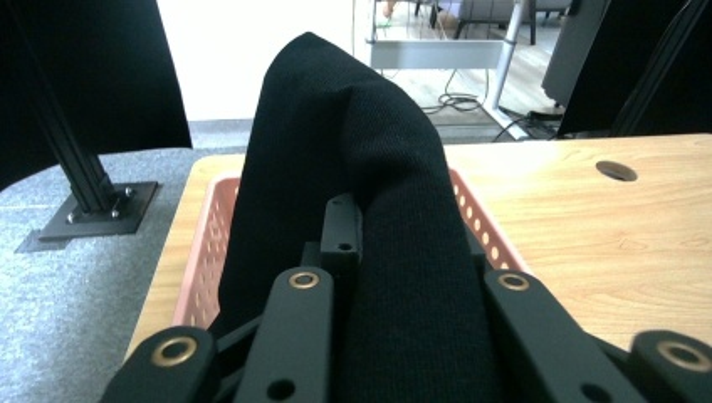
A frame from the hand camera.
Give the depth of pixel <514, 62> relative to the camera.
2868 mm
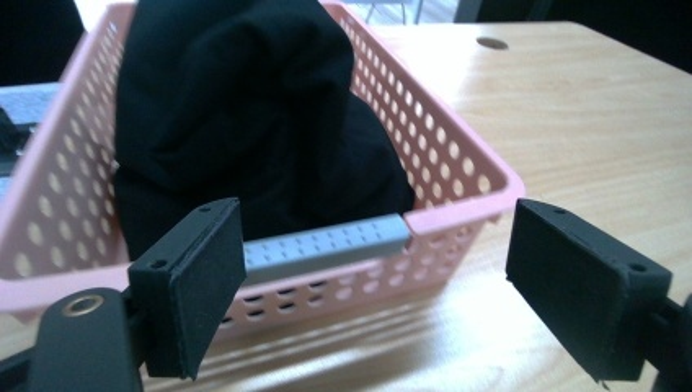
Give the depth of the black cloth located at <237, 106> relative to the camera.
139 mm
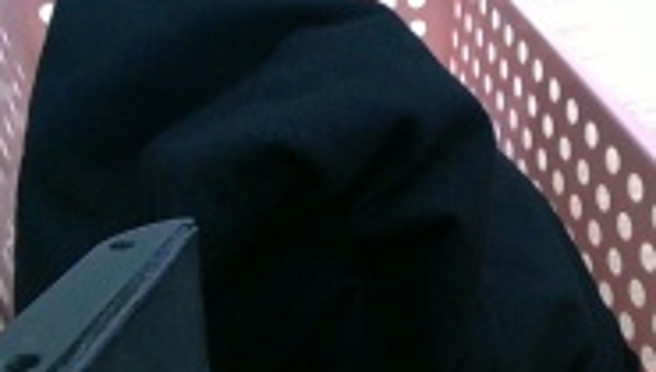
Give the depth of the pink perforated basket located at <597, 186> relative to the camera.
250 mm
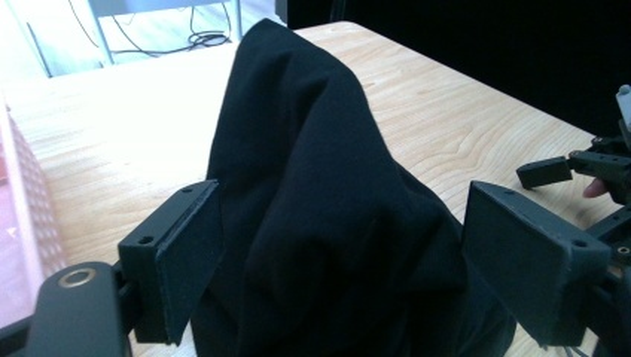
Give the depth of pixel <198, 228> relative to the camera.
82 mm
